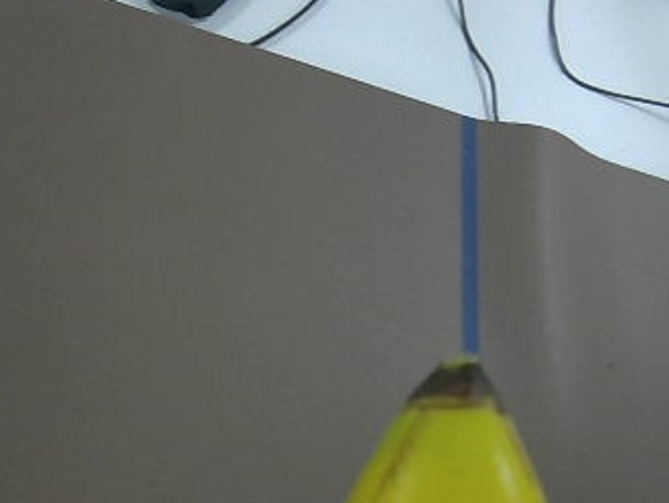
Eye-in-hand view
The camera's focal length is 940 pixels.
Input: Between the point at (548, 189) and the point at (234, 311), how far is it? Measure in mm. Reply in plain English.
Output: That's roughly 230 mm.
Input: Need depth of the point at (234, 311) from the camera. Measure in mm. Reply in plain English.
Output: Estimated at 473 mm.
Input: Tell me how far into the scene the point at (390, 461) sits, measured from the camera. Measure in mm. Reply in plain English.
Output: Roughly 144 mm from the viewpoint.
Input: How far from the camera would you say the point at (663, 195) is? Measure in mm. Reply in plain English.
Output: Close to 629 mm.
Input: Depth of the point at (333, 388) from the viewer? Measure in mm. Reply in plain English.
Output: Close to 472 mm.
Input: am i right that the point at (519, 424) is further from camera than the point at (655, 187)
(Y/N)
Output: N
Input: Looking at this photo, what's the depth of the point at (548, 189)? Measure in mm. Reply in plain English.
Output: 592 mm.
